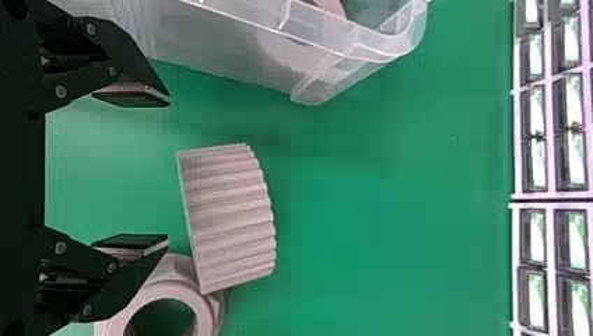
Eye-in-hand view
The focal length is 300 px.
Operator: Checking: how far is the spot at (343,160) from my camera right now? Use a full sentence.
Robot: The distance between the camera and the spot at (343,160) comes out to 34.2 cm.
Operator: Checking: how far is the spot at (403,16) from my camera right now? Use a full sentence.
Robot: The distance between the camera and the spot at (403,16) comes out to 22.5 cm.
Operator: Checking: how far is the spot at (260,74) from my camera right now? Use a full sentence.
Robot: The distance between the camera and the spot at (260,74) comes out to 28.3 cm.
